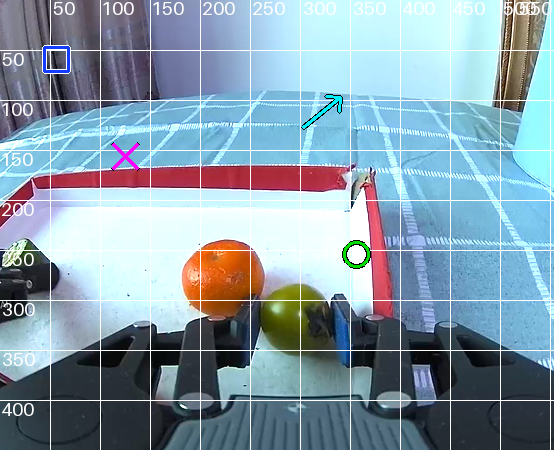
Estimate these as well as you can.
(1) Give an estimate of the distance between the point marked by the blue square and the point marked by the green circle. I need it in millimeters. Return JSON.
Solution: {"answer_mm": 1110}
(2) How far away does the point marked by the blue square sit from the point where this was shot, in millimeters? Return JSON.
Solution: {"answer_mm": 808}
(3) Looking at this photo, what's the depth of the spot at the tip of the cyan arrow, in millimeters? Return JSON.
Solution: {"answer_mm": 512}
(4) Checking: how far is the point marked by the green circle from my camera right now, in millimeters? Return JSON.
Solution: {"answer_mm": 208}
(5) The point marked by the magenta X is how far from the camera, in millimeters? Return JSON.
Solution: {"answer_mm": 378}
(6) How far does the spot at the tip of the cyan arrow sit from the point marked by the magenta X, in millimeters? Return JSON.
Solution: {"answer_mm": 341}
